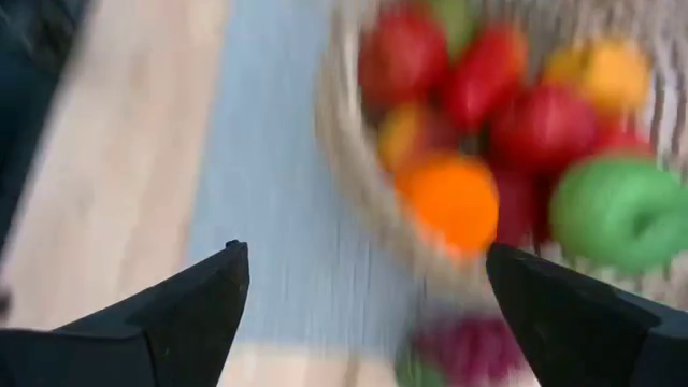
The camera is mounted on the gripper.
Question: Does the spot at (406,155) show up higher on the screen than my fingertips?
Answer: Yes.

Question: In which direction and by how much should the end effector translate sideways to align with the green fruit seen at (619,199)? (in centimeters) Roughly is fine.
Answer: Maybe 16 cm to the right.

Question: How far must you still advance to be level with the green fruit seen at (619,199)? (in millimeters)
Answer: Estimated 108 mm.

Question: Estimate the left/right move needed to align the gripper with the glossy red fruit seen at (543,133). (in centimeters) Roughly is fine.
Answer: 14 cm to the right, more or less.

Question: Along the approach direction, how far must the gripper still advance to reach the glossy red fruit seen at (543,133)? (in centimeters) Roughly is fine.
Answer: Something like 17 cm.

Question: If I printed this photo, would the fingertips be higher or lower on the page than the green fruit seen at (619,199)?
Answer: In the photo, the fingertips appear lower than the green fruit seen at (619,199).

